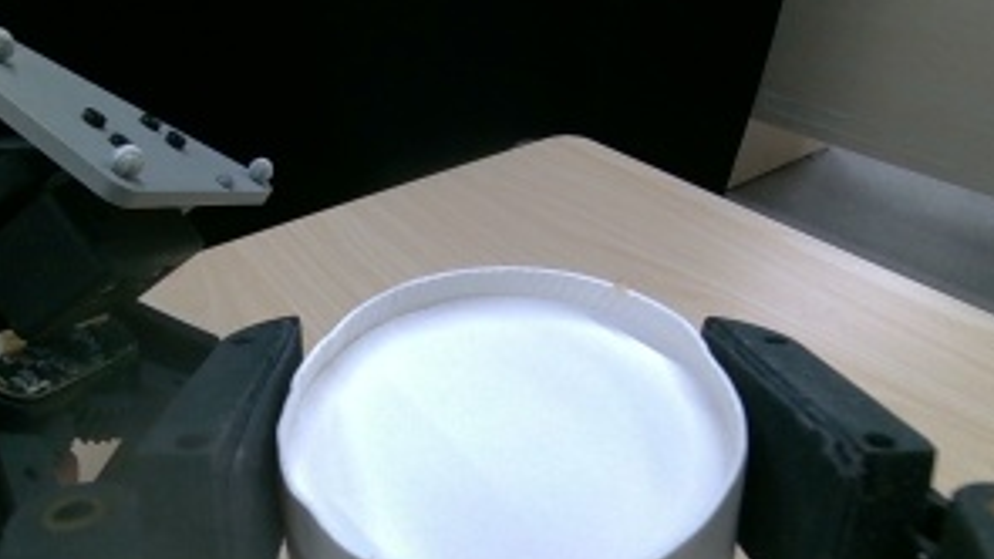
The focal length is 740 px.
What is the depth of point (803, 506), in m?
0.079
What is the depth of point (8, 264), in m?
0.143
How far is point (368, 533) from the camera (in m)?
0.074
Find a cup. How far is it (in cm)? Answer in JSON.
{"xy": [513, 419], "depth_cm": 8.7}
